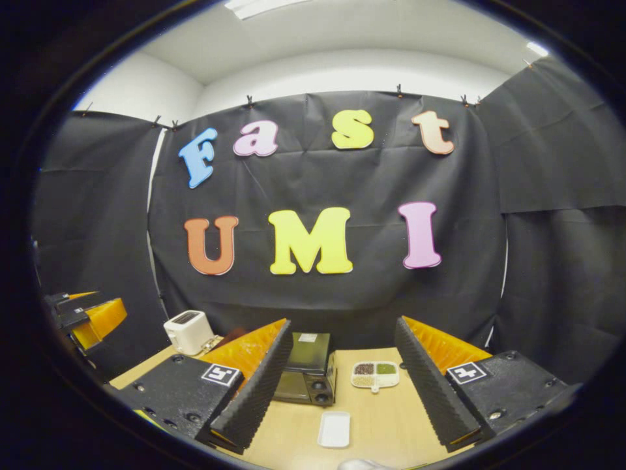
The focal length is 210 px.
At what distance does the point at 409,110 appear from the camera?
825 mm

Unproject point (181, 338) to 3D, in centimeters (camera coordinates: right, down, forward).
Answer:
(-56.5, 47.3, 65.1)

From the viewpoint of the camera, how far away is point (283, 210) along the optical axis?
0.912 metres

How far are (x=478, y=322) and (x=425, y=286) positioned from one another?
404 mm

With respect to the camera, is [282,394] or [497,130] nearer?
[282,394]

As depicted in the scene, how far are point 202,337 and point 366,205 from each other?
0.982 metres

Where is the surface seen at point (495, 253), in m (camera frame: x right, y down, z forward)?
(0.829, 0.093, 0.701)

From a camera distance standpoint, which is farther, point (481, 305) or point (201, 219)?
point (201, 219)

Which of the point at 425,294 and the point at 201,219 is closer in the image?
the point at 425,294

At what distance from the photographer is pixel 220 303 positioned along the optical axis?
947 millimetres

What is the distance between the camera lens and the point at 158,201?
1.008m

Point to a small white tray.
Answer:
[334,429]

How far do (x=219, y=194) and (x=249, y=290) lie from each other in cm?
53.6

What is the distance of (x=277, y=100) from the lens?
926 millimetres

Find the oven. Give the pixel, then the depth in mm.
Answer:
(307,373), 389 mm

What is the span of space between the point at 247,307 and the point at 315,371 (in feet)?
2.004

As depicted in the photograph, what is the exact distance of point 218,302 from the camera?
950 millimetres

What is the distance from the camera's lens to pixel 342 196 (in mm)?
876

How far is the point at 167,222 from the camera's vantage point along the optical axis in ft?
3.278
